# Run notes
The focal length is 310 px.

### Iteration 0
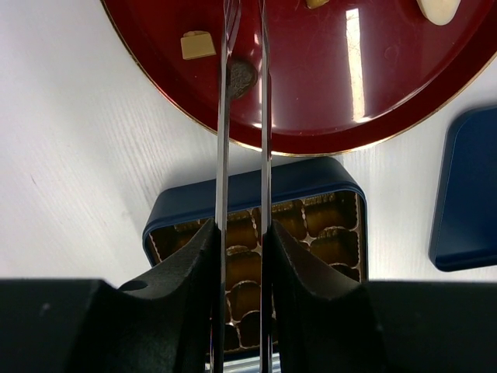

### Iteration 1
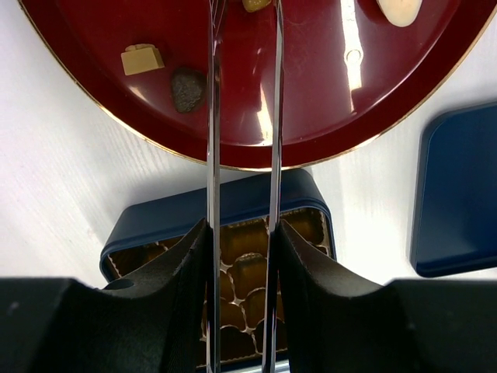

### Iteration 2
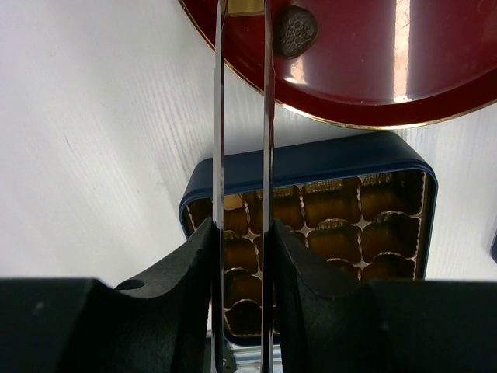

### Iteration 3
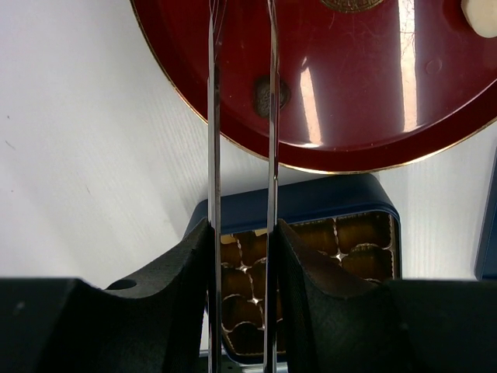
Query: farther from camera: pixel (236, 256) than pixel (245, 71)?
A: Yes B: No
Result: A
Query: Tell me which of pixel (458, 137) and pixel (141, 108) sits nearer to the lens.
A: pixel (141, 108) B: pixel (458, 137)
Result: B
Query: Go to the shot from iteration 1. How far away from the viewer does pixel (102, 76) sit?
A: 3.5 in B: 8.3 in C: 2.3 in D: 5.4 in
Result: B
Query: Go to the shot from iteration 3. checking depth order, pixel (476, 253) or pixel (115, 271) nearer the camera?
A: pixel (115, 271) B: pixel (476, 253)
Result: B
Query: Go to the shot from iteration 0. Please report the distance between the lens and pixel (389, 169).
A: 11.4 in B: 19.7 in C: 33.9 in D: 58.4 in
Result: A
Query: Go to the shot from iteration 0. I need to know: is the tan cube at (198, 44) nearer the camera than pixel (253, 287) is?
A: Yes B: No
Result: A
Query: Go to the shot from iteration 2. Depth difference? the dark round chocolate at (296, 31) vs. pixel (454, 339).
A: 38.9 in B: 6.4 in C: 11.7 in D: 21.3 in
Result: B
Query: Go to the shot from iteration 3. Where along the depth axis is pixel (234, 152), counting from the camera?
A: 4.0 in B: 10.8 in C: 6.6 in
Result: B
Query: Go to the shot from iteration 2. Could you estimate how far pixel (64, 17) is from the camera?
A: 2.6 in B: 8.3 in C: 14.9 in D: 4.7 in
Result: B
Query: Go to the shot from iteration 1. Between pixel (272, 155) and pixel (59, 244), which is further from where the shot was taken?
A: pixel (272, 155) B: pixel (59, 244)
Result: B
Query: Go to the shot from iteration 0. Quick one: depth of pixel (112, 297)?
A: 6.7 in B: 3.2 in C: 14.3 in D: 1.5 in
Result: D
